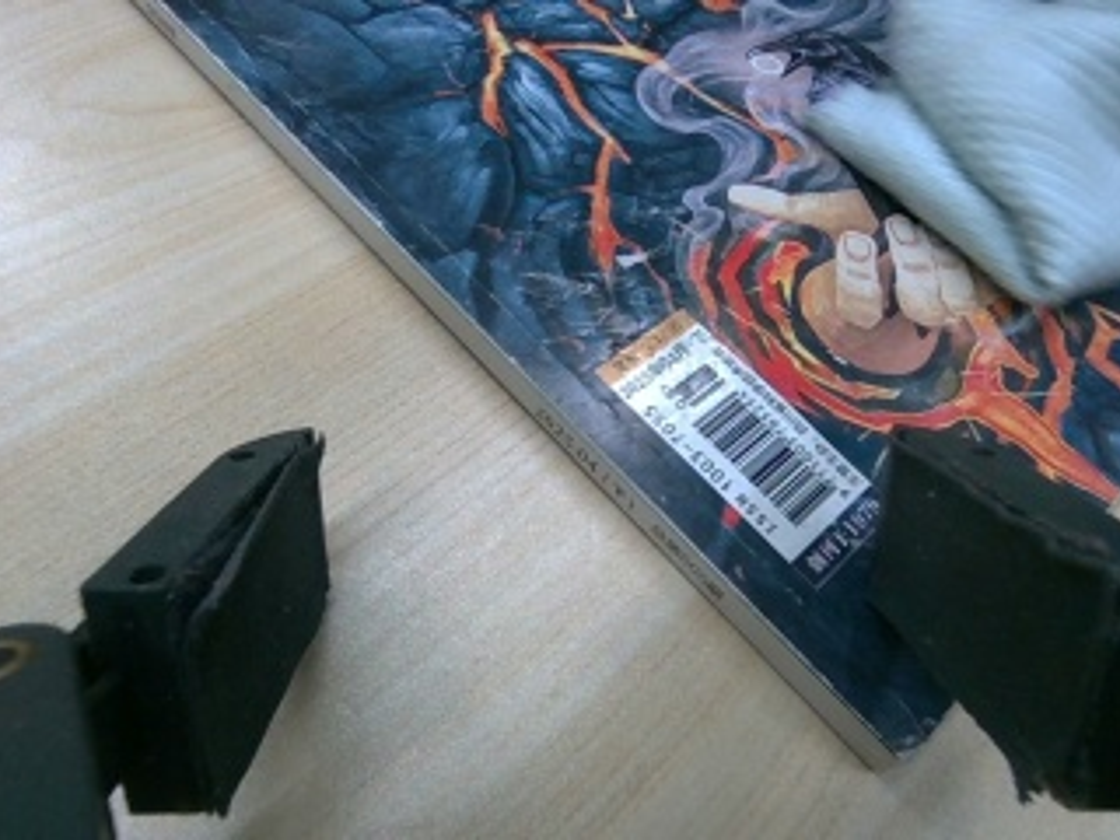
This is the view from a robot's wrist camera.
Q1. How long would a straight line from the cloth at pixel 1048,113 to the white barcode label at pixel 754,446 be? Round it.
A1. ~3 in

